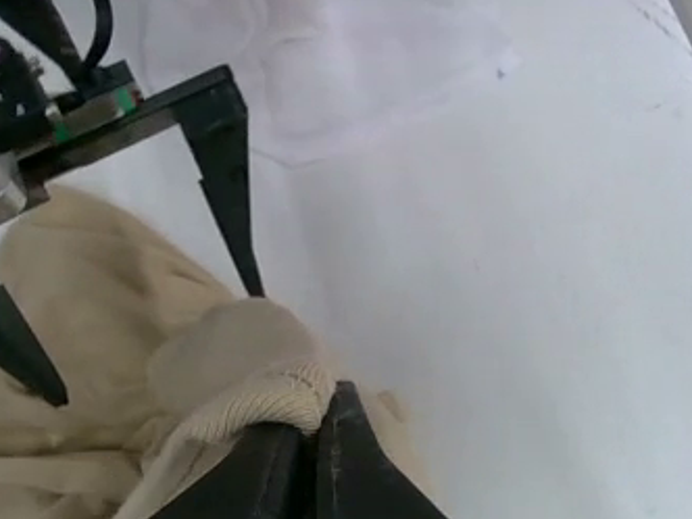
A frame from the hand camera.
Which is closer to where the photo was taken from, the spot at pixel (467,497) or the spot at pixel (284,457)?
The spot at pixel (284,457).
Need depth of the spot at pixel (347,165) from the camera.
Roughly 23.6 in.
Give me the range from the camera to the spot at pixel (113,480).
Roughly 17.9 in.
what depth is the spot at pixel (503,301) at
Roughly 22.9 in.
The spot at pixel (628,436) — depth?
Roughly 22.1 in.
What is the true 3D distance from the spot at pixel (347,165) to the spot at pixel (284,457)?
Roughly 19.8 in.
